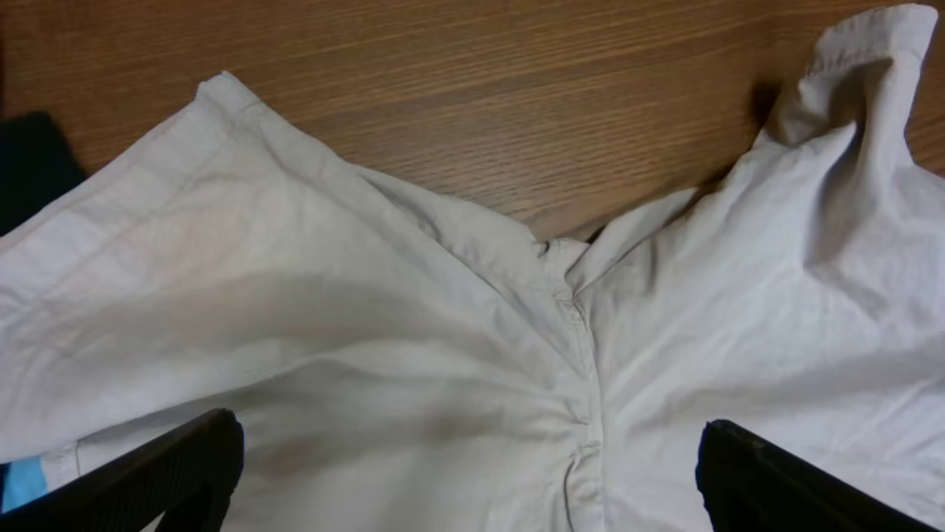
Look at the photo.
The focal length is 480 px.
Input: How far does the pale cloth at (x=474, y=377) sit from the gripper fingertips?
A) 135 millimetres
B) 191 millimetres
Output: B
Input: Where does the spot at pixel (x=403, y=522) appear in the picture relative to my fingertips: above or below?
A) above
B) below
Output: B
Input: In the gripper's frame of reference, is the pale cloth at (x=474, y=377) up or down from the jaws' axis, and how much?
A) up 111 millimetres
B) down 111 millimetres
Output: B
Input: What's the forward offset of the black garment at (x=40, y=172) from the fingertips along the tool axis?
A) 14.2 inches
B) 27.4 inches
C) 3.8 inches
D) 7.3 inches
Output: D
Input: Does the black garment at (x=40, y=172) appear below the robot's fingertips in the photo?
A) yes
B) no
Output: B
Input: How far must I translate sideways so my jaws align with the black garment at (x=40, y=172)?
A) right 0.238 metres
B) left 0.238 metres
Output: B
